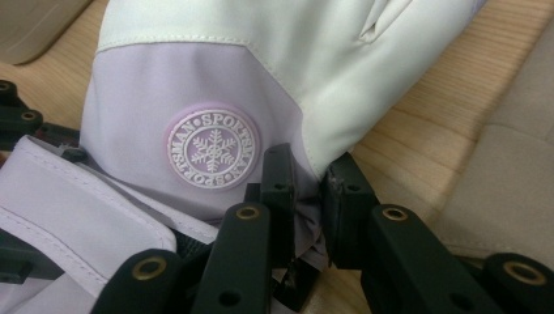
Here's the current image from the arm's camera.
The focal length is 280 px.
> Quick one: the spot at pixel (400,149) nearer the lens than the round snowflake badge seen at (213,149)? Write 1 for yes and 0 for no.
0
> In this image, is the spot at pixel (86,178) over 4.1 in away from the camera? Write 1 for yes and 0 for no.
0
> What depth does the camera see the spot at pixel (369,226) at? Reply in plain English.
Measured from the camera, the spot at pixel (369,226) is 2.9 in away.
